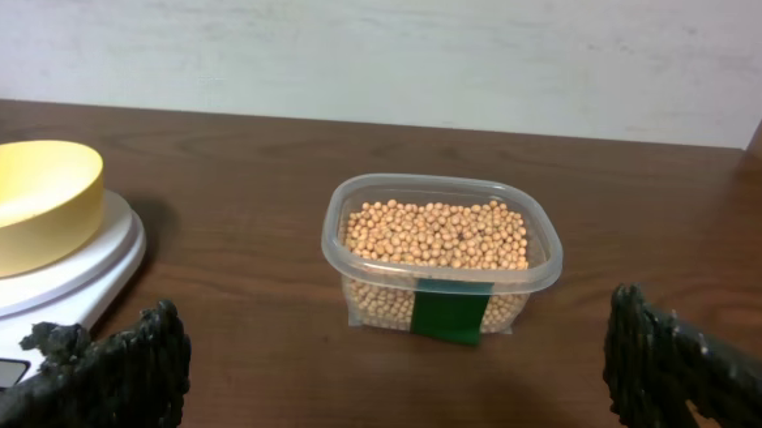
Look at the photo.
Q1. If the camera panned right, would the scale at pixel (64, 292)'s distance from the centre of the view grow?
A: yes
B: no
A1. A: yes

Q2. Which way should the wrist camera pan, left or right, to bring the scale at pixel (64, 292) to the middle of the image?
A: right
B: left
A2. B: left

